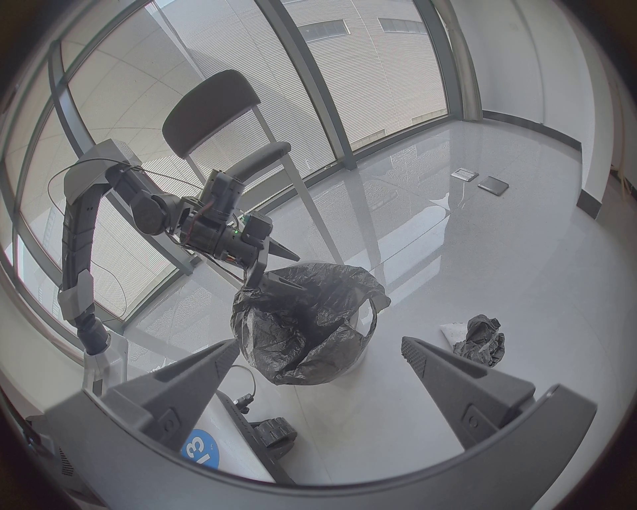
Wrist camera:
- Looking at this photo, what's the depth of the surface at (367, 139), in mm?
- 1214 millimeters
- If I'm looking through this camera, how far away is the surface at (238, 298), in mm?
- 322 millimeters
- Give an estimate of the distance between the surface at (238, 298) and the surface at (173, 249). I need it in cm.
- 123.1 centimeters
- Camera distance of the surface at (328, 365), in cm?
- 21.7 centimeters
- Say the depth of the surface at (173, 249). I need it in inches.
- 42.8 inches
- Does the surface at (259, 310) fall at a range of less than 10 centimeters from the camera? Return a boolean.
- false
